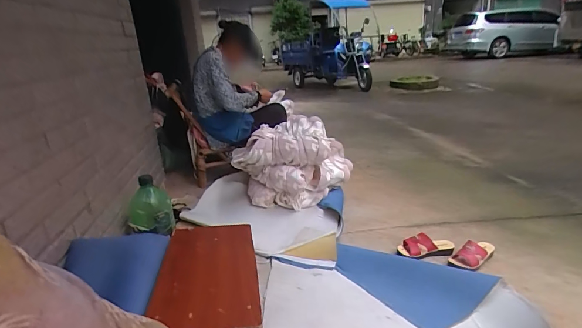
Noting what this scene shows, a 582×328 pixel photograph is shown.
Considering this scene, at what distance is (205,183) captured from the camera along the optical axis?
80.04 inches

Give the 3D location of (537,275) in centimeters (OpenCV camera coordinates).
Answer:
(85.7, 38.6, 123.1)

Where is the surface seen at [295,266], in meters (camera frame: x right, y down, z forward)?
(0.017, 0.384, 1.328)

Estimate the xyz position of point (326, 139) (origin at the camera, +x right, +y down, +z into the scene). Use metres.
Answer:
(0.172, -0.118, 1.715)

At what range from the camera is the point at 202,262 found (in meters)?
0.961

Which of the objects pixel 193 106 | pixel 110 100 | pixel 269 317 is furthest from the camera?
pixel 193 106

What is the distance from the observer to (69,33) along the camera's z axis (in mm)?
947

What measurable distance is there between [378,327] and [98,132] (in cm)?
104.5

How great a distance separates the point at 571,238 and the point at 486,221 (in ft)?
0.988

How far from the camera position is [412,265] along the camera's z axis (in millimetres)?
1246

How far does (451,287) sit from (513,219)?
655mm

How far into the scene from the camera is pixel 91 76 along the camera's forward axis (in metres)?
1.131

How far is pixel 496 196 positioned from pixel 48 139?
6.014ft

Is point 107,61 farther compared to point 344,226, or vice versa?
point 344,226

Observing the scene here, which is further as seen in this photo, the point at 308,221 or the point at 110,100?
the point at 308,221

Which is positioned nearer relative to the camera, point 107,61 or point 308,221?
point 107,61

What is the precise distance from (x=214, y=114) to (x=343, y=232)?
890mm

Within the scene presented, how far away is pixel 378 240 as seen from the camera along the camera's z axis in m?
1.466

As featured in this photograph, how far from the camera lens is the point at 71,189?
0.982 meters

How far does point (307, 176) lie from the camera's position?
5.597 feet

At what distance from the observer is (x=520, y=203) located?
166.8 centimetres

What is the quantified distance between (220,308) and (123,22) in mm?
1290

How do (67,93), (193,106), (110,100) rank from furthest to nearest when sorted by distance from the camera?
(193,106) > (110,100) > (67,93)
